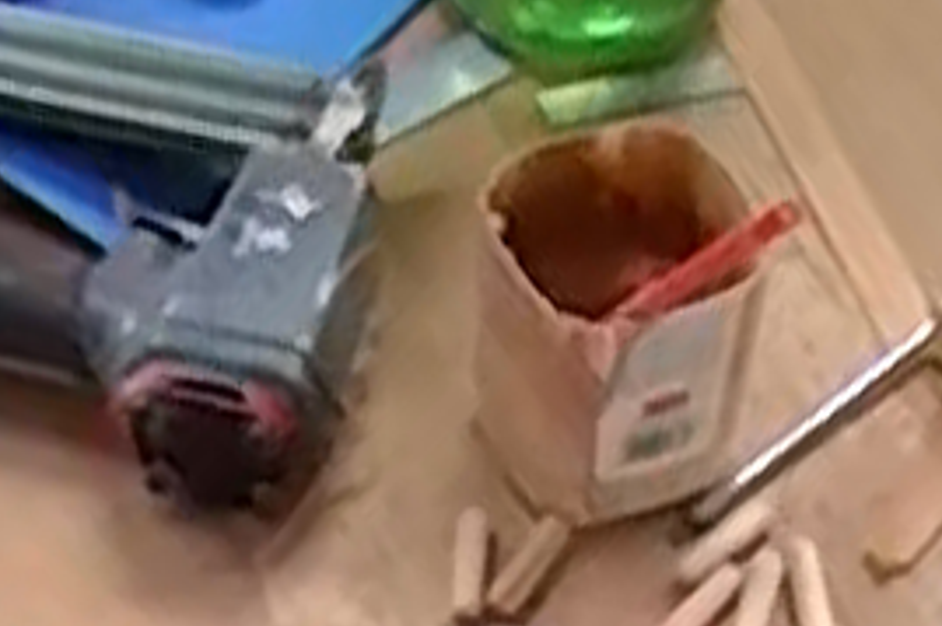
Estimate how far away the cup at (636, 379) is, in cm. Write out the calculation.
Edge pixels: (615, 123), (615, 525)
Real size ≈ 12.5 cm
Apparent size = 525 − 123 = 402 px
Focal length ≈ 2440 px
Distance from the camera = focal length × real size ÷ apparent size = 2440 × 12.5 ÷ 402 = 75.9 cm
